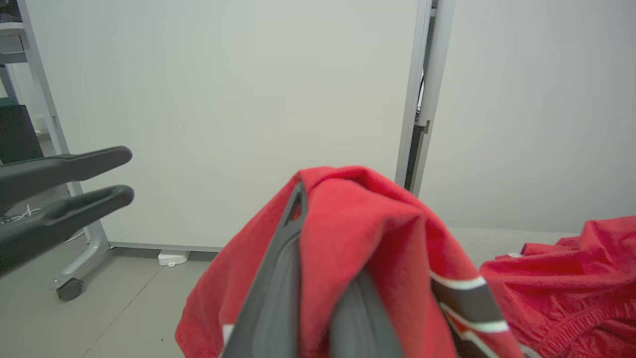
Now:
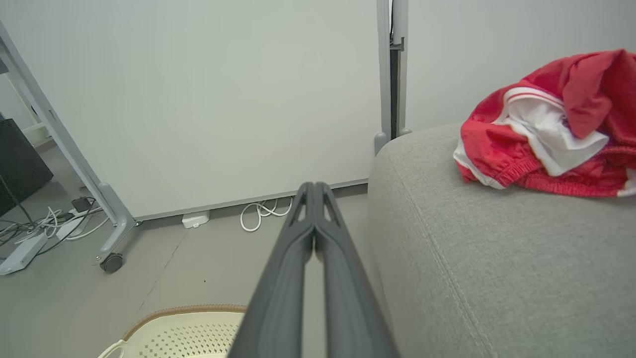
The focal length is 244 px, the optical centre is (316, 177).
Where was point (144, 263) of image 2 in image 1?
[104, 298]
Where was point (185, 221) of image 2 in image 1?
[161, 257]
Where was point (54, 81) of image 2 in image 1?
[66, 90]
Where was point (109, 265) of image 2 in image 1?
[66, 292]
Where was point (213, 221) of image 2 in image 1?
[191, 263]
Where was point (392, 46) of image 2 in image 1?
[417, 124]
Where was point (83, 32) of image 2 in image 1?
[108, 52]
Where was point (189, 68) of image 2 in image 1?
[205, 107]
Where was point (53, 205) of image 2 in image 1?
[33, 203]
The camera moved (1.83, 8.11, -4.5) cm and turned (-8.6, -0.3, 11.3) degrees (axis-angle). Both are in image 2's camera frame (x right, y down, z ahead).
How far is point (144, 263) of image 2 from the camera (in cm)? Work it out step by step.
Same point in image 1: (104, 298)
Lens distortion: too large to triangulate
Depth ≈ 80.4 cm
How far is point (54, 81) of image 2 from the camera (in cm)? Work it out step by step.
Same point in image 1: (66, 90)
Lens distortion: too large to triangulate
Depth ≈ 64.7 cm
